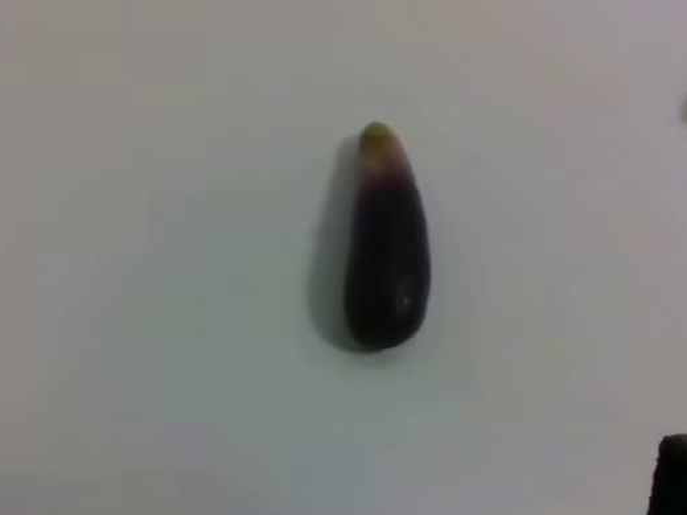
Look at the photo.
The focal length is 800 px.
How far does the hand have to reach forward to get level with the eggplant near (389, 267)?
The eggplant near (389, 267): 10.8 inches.
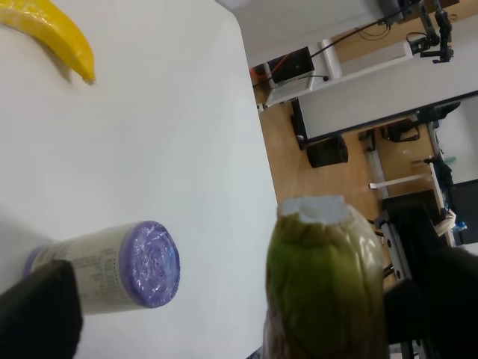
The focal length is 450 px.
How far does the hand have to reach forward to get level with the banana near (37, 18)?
The banana near (37, 18): 14.1 inches.
